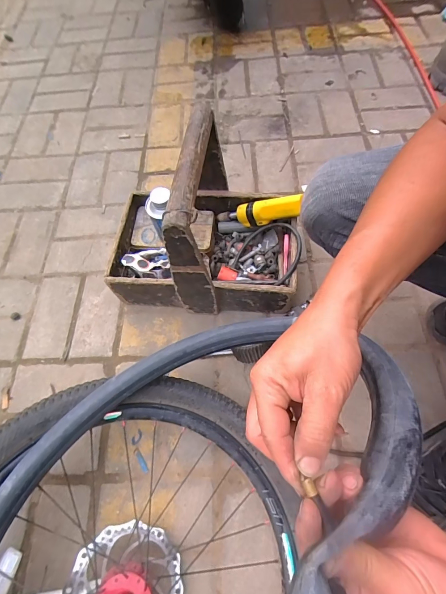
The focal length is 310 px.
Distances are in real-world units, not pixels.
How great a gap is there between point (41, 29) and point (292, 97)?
3.380 ft

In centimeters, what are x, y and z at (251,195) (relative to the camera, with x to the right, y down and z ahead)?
(5.9, -20.7, 62.9)

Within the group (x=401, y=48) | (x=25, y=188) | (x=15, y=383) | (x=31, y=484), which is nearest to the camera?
(x=31, y=484)

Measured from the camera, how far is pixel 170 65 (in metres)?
1.012

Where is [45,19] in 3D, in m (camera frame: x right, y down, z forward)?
(-0.684, -1.072, 1.193)

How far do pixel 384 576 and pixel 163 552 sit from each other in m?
0.384

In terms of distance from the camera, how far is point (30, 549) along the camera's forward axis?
0.477m

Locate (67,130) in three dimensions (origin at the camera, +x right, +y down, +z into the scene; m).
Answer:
(-0.454, -0.486, 0.899)

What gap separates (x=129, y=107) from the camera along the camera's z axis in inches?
36.32

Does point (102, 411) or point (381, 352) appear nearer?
point (381, 352)

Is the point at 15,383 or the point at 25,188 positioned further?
the point at 25,188

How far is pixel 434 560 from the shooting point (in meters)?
0.189

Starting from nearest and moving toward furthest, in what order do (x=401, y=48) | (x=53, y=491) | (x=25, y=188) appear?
(x=53, y=491), (x=25, y=188), (x=401, y=48)

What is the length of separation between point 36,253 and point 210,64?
78.1 cm

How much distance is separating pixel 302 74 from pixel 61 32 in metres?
0.910

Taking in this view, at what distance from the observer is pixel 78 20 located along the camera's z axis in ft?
3.779

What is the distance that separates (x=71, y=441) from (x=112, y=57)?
1178 mm

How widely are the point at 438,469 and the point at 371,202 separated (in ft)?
1.229

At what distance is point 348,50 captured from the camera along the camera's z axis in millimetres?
976

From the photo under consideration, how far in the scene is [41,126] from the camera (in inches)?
35.86

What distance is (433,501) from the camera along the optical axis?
0.399 m

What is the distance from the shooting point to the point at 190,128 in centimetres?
44.7
